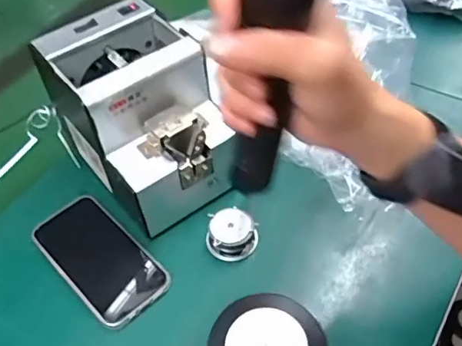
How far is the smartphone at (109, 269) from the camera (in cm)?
50.6
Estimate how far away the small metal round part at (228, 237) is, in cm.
51.0
